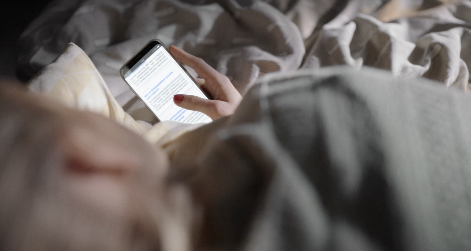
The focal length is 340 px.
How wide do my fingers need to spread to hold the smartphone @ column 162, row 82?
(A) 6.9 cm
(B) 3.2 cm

(A) 6.9 cm

